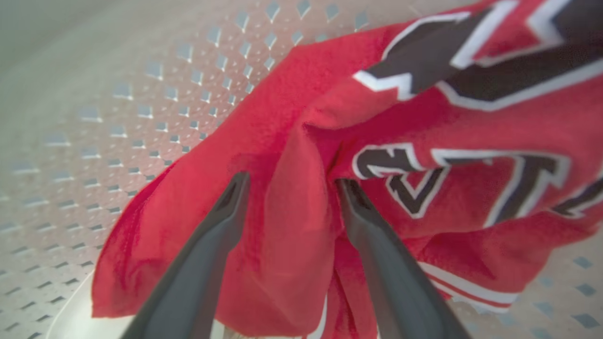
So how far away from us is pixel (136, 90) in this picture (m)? 0.089 m.
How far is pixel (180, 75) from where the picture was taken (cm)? 9.7 cm.
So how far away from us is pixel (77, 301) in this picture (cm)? 14.0 cm.
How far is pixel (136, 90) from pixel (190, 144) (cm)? 5.1 cm.
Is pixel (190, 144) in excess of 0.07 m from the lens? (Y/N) Y.
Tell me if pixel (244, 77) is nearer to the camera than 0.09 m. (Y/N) N.
